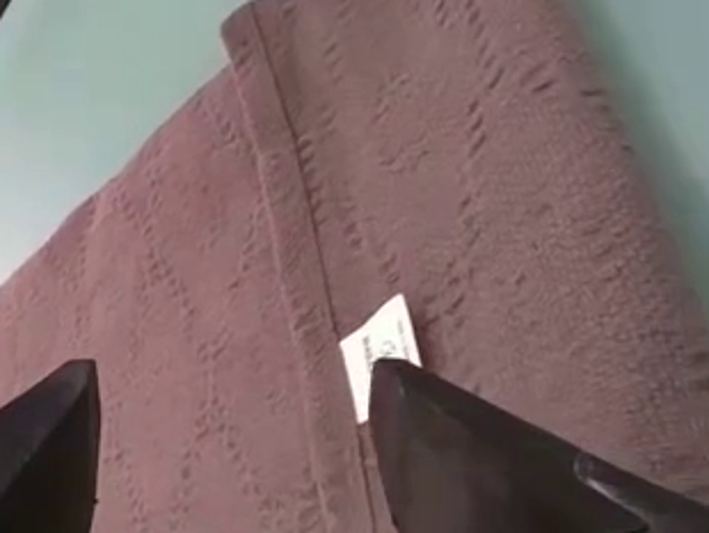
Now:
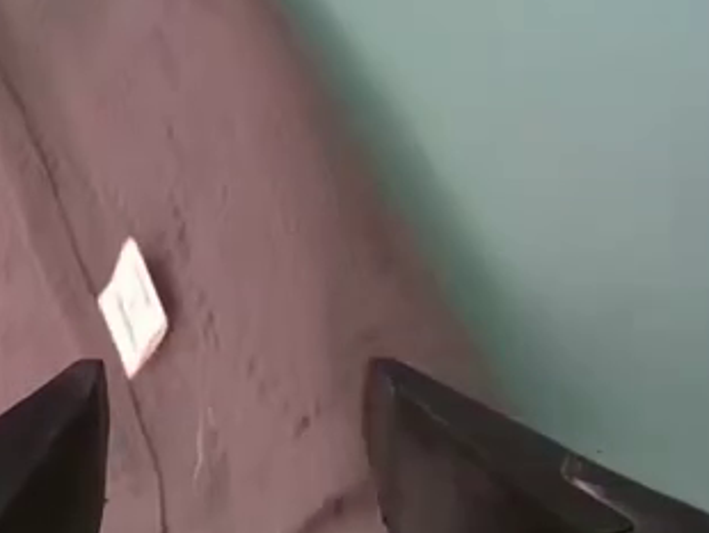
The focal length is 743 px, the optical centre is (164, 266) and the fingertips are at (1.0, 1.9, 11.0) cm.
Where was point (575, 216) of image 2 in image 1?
out of view
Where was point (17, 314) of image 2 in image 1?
[238, 333]
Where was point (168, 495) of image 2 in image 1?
out of view
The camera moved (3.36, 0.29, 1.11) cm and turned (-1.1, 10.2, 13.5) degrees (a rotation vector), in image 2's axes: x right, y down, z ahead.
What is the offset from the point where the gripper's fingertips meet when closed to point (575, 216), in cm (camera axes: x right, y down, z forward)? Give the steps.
Match in image 1: out of view, so can't triangulate
Depth by eye ≈ 13.5 cm
Right of the camera = (x − centre x) × depth / focal length = (575 − 164) × 13.5 / 743 = 7.5 cm
Down from the camera = (y − centre y) × depth / focal length = (216 − 266) × 13.5 / 743 = -0.9 cm
From the fingertips = (right, down, depth) − fingertips = (7.5, -0.9, 13.5) − (1.0, 1.9, 11.0) = (6.5, -2.8, 2.5) cm
Between the fingers? no
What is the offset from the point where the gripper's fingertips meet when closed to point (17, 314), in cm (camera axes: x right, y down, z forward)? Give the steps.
Match in image 1: (238, 333)
Lens distortion: small
With the camera's turn undone = (238, 333) rotated by (1.1, -10.2, -13.5) degrees = (118, 315)
Shift in x = 118 − 17 = 101 px
Pixels from centre = 118 − 164 = -46 px
Depth = (focal length × move right − pixels from centre × move ahead) / shift = (743 × 3.36 − (-46) × 1.11) / 101 = (2496.48 − (-51.06)) / 101 = 2547.54 / 101 = 25.2 cm
Right of the camera = (x − centre x) × depth / focal length = (17 − 164) × 25.2 / 743 = -5.0 cm
Down from the camera = (y − centre y) × depth / focal length = (314 − 266) × 25.2 / 743 = 1.6 cm
From the fingertips = (right, down, depth) − fingertips = (-5.0, 1.6, 25.2) − (1.0, 1.9, 11.0) = (-6.0, -0.3, 14.2) cm
Between the fingers? no
